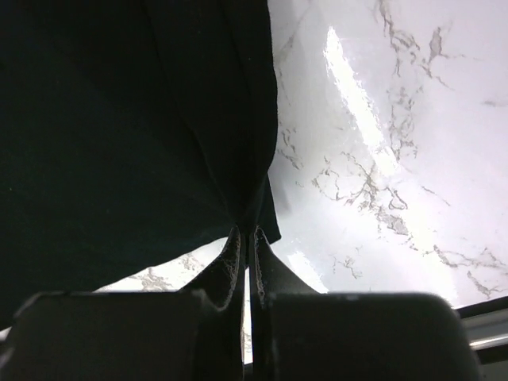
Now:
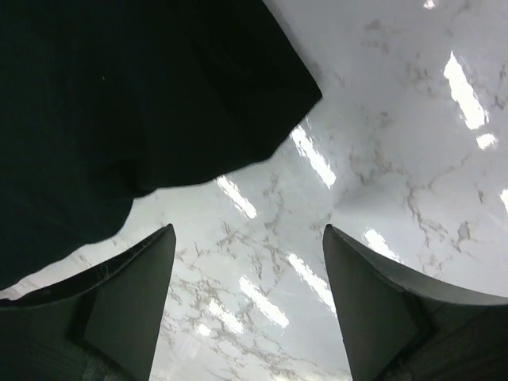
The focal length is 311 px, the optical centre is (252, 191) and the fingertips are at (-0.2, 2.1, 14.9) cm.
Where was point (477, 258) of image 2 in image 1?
[449, 84]
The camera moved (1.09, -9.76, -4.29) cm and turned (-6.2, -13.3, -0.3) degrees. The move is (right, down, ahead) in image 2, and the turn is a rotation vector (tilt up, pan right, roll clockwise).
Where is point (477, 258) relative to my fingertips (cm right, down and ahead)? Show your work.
In image 1: (449, 84)
Lens distortion: small
Corrected for the turn = (449, 84) rotated by (6.2, 13.3, 0.3) degrees = (586, 18)
Shift in y = 18 - 258 = -240 px
Pixels from centre = 18 - 191 = -173 px
Depth = (focal length × move down - pixels from centre × move ahead) / shift = (311 × (-9.76) - (-173) × (-4.29)) / (-240) = (-3035.36 - 742.17) / (-240) = -3777.53 / (-240) = 15.7 cm
Right of the camera ≈ 11.5 cm
Down from the camera ≈ 3.5 cm
From the fingertips = (right, down, depth) - fingertips = (11.5, 3.5, 15.7) - (-0.2, 2.1, 14.9) = (11.7, 1.4, 0.8) cm
Between the fingers? no
